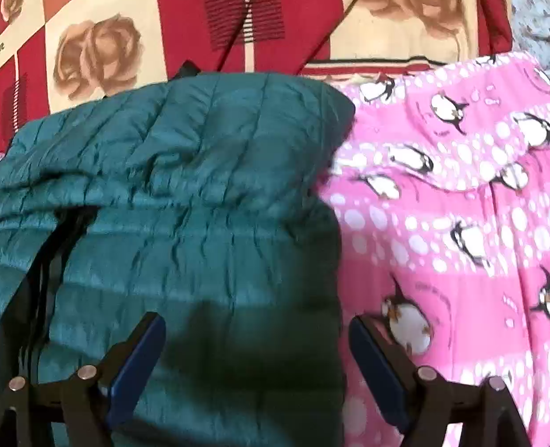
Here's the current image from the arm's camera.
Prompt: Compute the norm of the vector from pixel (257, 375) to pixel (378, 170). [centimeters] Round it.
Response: 22 cm

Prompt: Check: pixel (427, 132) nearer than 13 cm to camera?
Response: no

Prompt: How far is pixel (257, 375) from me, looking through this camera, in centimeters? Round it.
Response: 12 cm

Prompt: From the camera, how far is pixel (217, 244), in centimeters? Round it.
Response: 18 cm

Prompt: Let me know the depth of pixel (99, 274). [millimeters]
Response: 161 mm

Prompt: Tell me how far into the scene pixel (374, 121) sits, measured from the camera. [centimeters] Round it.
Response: 30 cm

